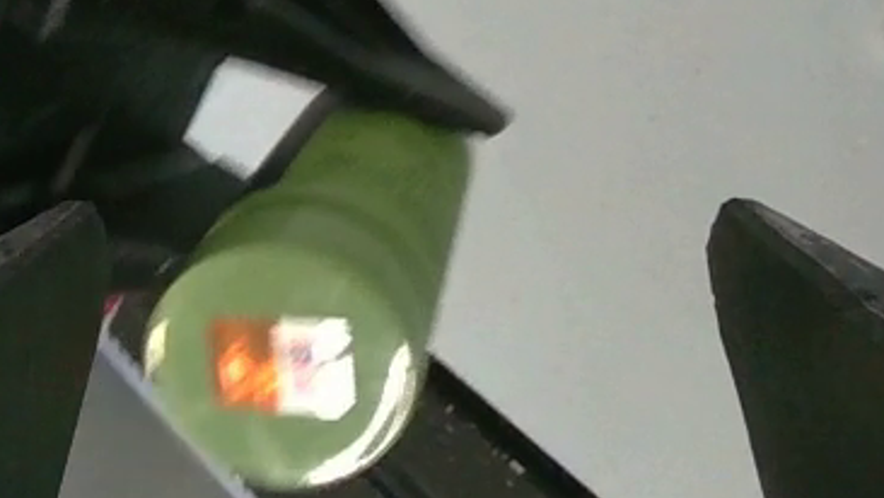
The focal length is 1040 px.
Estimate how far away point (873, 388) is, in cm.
9.7
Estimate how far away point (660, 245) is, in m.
0.463
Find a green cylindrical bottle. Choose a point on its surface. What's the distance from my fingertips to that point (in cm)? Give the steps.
Where the fingertips would meet: at (408, 216), depth ≈ 14.9 cm
Green cylindrical bottle: at (286, 358), depth ≈ 18.0 cm
Ahead = object depth - fingertip depth = 18.0 - 14.9 = 3.1 cm
Right of the fingertips ≈ -2.1 cm
Down from the fingertips ≈ 2.8 cm
Straight-line distance = √(ahead² + right² + down²) = √(3.1² + (-2.1)² + 2.8²) = 4.7 cm
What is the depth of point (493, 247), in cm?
50.6
